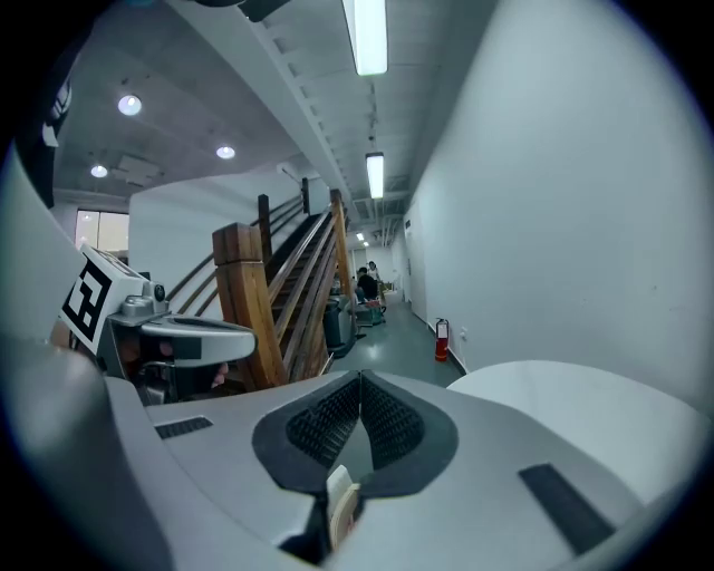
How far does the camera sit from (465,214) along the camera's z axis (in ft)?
3.690

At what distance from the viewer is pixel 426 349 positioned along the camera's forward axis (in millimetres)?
2059

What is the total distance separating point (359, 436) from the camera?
0.962 m

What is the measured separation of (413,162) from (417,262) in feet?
5.605

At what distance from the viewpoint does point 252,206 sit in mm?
2675

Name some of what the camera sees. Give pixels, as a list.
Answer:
- cream slab [338, 497]

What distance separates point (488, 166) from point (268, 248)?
133.20 inches

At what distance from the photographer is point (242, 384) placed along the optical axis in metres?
1.180

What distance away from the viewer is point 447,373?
1503mm

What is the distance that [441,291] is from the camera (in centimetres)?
196.5

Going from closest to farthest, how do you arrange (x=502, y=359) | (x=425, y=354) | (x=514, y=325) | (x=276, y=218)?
(x=514, y=325) → (x=502, y=359) → (x=425, y=354) → (x=276, y=218)

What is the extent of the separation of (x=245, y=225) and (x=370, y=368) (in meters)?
1.794

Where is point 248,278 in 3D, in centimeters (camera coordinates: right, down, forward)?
(-47.4, -5.1, 62.7)

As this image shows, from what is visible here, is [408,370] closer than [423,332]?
Yes

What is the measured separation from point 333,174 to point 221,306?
2357 millimetres

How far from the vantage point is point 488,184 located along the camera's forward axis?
0.769m

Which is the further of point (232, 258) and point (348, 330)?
point (348, 330)

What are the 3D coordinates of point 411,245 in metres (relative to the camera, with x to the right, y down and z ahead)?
(0.996, -0.904, 3.306)
